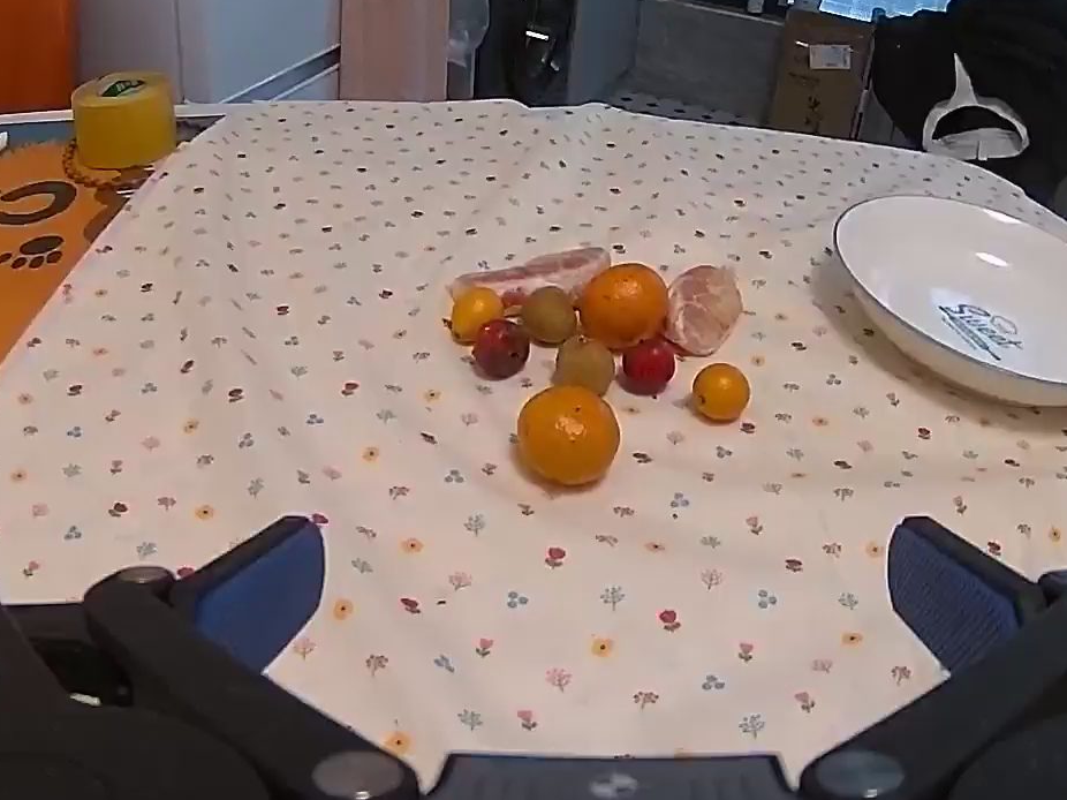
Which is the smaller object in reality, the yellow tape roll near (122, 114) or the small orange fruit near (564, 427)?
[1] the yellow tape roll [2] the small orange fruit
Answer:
2
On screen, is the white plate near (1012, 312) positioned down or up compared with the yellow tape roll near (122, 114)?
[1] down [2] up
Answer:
1
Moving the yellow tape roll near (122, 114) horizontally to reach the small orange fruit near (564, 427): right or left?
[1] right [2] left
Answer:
1
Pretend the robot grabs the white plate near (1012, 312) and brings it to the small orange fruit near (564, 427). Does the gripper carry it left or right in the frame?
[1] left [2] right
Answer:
1
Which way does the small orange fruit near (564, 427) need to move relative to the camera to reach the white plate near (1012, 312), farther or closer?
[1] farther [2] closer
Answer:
1
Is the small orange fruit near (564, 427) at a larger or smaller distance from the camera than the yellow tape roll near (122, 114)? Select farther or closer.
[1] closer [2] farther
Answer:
1
